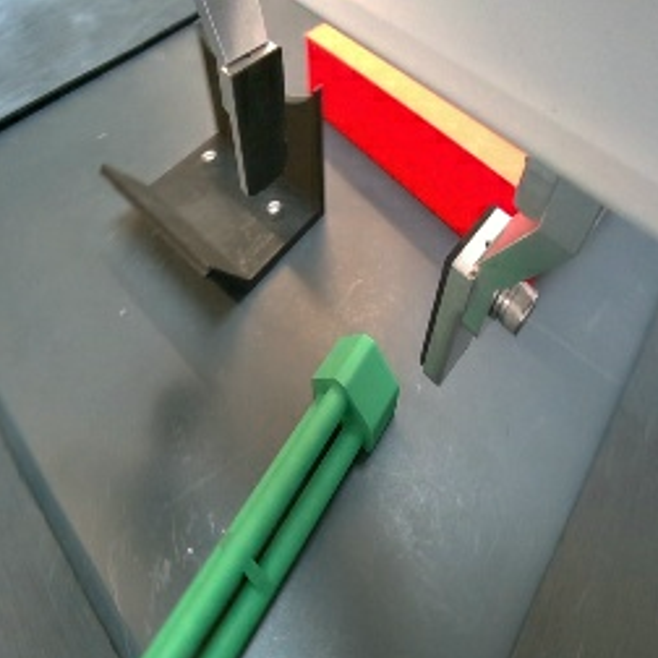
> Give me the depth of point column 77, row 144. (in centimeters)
Around 36.0cm
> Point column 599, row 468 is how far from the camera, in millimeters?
Around 200mm
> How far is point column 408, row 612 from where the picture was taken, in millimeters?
Around 183mm
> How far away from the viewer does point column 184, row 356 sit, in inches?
Around 9.9in
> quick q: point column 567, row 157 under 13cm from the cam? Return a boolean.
True
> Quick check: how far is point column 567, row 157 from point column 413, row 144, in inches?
Around 9.6in
